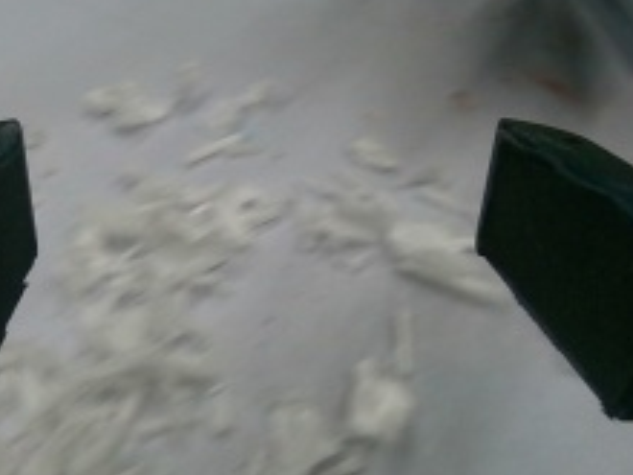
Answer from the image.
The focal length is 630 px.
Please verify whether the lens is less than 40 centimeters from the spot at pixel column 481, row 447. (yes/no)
yes
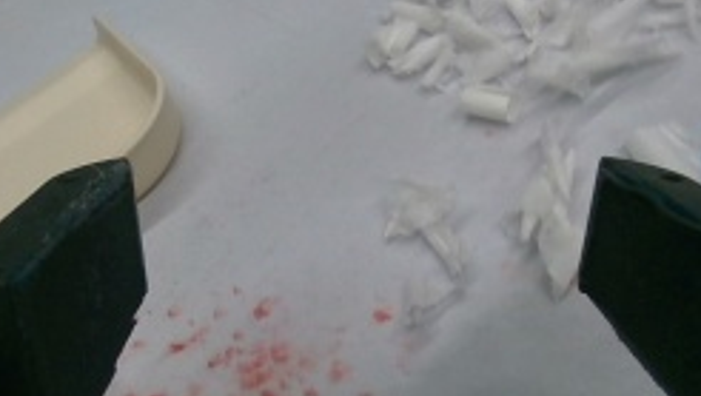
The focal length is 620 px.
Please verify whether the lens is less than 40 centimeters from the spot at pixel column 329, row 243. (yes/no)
yes
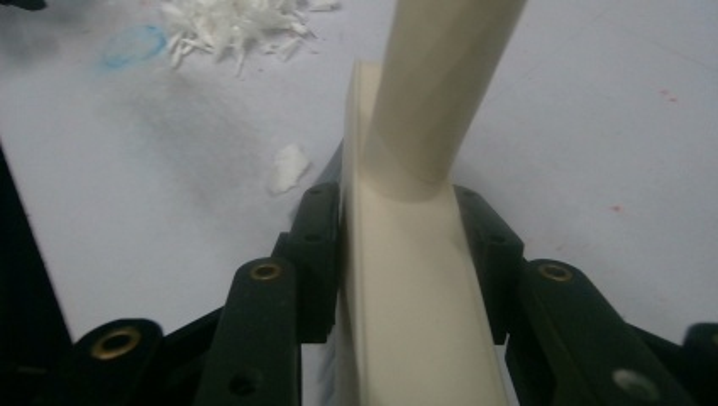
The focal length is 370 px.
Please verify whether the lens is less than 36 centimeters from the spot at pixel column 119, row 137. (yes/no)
yes
